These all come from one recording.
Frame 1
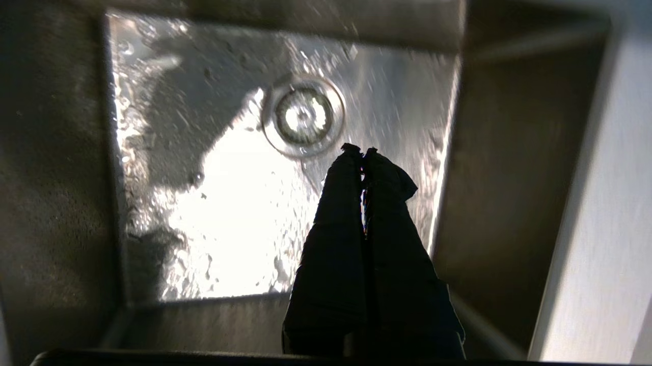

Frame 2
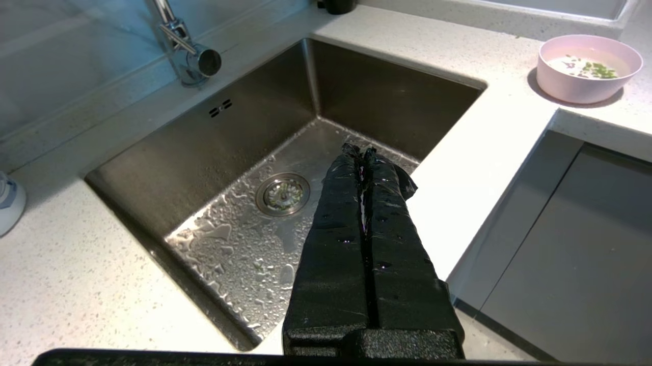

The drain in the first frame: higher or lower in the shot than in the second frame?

higher

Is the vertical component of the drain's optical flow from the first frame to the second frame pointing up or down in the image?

down

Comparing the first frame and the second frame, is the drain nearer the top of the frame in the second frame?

no

